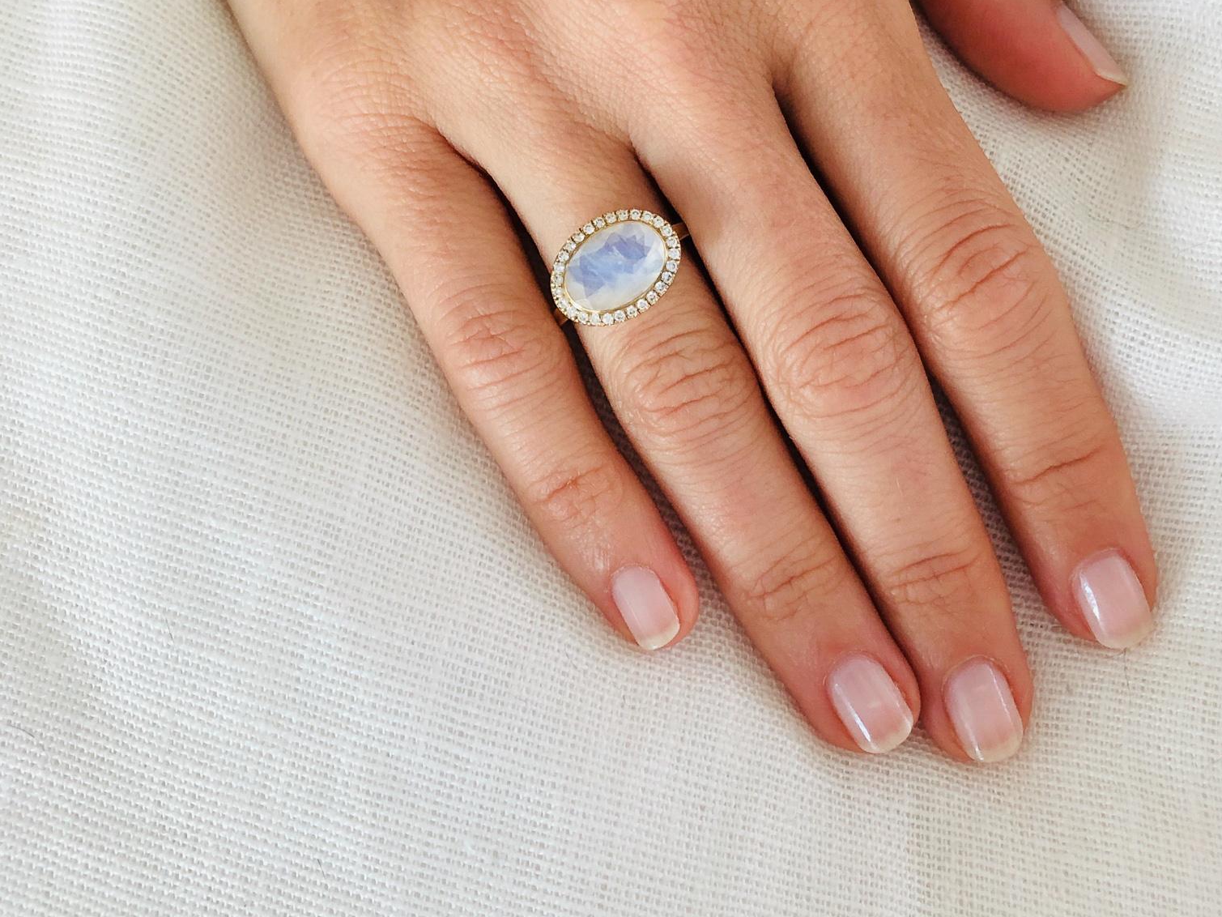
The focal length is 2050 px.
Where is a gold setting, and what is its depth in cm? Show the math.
Pixel: (641, 299)
Edges: (557, 309), (681, 224)
Apparent size = sqrt((681 - 557)^2 + (309 - 224)^2) = 150 px
True size ≈ 1.7 cm
Distance from the camera = focal length * true size / apparent size = 2050 * 1.7 / 150 = 23.2 cm
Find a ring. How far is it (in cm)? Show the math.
Pixel: (616, 266)
Edges: (555, 305), (683, 226)
Apparent size = sqrt((683 - 555)^2 + (305 - 226)^2) = 150 px
True size ≈ 1.7 cm
Distance from the camera = focal length * true size / apparent size = 2050 * 1.7 / 150 = 23.2 cm
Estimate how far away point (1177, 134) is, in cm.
24.2
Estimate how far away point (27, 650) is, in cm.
20.5
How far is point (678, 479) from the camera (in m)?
0.232
